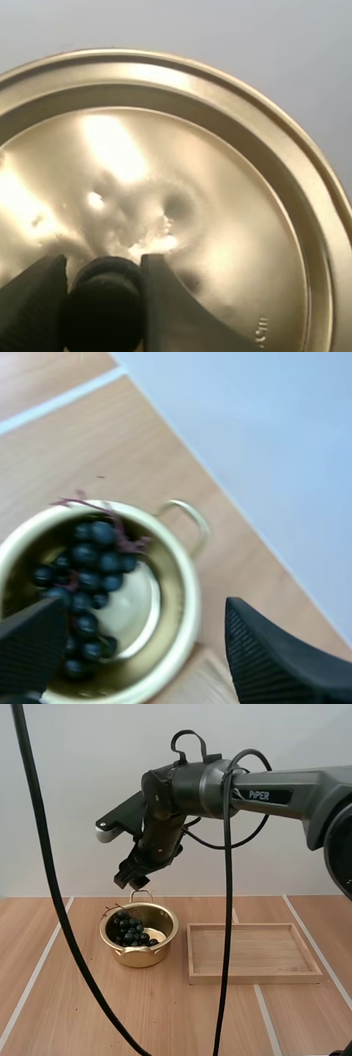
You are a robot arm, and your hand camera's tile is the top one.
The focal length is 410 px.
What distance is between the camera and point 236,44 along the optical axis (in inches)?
19.08

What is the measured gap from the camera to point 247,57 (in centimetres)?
49.2

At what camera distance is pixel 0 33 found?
1.337ft

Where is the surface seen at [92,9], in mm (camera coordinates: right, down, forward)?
(-89, -178, 429)

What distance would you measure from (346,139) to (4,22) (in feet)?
1.430

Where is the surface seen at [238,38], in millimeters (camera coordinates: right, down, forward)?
(72, -161, 483)

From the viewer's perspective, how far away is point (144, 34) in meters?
0.450

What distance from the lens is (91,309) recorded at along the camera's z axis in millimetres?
111

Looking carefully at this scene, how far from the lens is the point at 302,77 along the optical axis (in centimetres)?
51.7

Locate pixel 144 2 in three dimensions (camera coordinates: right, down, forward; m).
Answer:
(-0.035, -0.189, 0.443)

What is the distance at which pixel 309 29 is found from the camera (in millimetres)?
507

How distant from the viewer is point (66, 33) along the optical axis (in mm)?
427

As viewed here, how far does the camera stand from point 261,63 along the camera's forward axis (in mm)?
498
